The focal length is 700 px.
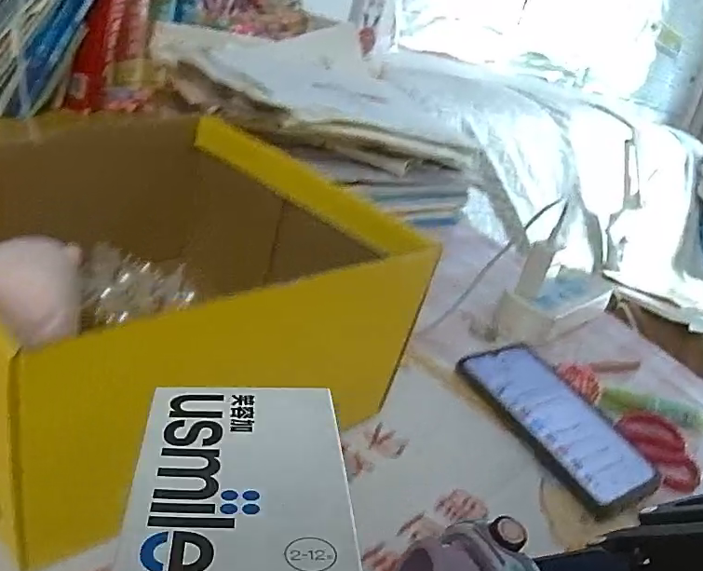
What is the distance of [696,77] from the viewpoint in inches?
120.13

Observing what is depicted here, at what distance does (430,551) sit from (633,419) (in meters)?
0.37

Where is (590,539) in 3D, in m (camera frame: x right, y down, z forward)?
(0.152, 0.147, 0.391)

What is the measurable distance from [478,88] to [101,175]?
1131 millimetres

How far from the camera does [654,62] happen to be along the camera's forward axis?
2540mm

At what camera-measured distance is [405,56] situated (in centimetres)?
139.3

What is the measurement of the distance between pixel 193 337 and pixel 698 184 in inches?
116.41

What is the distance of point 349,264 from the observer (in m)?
0.42

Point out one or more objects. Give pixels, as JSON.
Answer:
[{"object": "yellow cardboard box", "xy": [209, 373]}]

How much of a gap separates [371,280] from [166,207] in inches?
8.59

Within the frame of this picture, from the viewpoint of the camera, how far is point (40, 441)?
8.96 inches

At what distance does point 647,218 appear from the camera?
195.8 centimetres

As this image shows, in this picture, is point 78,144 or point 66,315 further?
point 78,144

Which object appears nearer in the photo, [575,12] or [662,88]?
[575,12]

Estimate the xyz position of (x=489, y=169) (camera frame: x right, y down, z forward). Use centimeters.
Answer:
(26.0, -22.4, 128.9)

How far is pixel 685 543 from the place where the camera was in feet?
0.66

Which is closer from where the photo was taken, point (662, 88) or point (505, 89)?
point (505, 89)

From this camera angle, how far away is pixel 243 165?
463 mm
